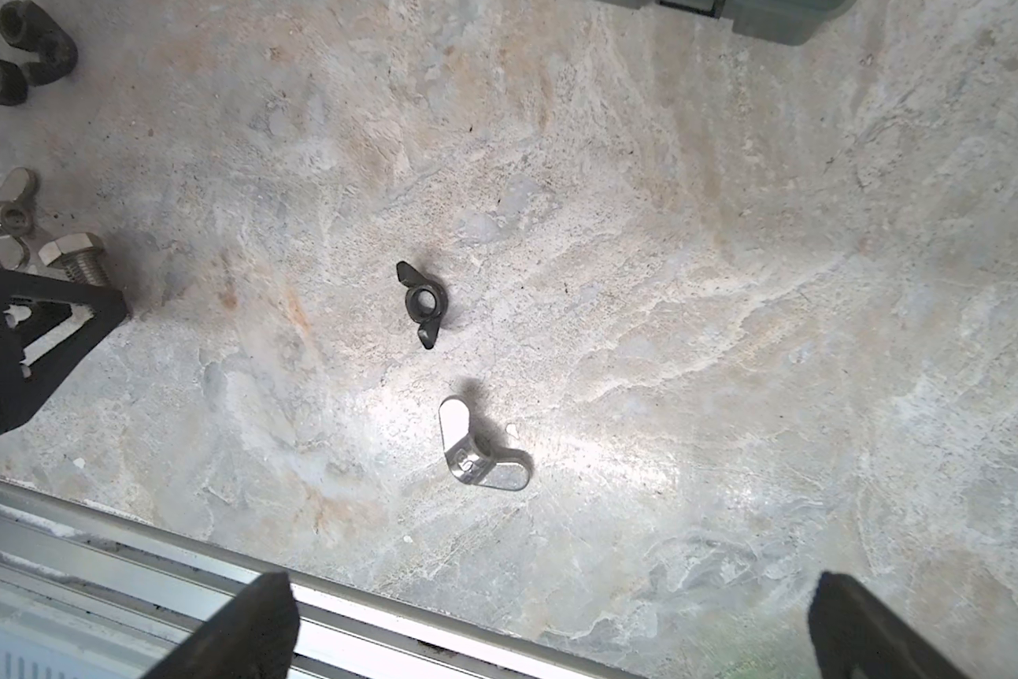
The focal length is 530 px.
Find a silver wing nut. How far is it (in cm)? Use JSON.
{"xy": [477, 447], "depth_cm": 25.2}
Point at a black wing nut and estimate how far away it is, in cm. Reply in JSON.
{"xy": [422, 304], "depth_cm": 26.4}
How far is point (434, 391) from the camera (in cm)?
26.9
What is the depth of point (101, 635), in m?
0.325
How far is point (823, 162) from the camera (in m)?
0.221
